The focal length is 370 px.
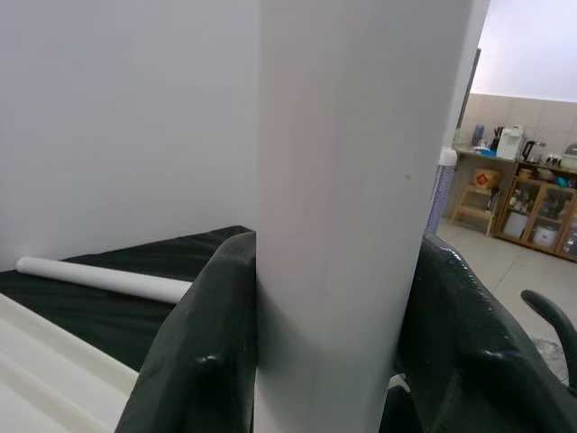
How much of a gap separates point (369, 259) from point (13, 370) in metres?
0.42

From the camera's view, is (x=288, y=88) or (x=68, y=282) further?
(x=68, y=282)

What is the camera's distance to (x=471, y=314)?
0.191ft

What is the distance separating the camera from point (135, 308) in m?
0.48

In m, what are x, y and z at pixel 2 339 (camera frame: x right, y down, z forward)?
(-0.291, 0.124, 0.366)

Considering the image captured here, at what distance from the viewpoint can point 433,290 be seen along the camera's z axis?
2.57 inches

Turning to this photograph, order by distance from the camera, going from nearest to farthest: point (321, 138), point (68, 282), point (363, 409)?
1. point (321, 138)
2. point (363, 409)
3. point (68, 282)

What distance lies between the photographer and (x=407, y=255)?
0.212ft

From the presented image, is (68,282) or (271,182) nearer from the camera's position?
(271,182)

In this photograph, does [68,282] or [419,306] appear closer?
[419,306]

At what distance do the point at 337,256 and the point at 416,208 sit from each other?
0.02m

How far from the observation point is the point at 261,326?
0.07m

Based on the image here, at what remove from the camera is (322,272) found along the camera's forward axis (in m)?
0.06

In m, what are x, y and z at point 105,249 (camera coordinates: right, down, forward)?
(-0.346, 0.062, 0.679)

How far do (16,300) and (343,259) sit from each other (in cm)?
55.1

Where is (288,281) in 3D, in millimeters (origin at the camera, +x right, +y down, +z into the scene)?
(-1, 12, 65)

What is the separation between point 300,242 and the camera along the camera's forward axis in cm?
6.2

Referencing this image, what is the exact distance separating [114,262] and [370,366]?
633 millimetres

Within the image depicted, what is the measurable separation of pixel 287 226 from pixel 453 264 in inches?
1.28

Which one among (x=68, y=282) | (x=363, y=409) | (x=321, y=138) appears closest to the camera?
(x=321, y=138)

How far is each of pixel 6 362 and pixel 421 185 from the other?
0.44m

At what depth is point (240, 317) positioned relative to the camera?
0.198 feet

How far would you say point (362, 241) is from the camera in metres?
0.06
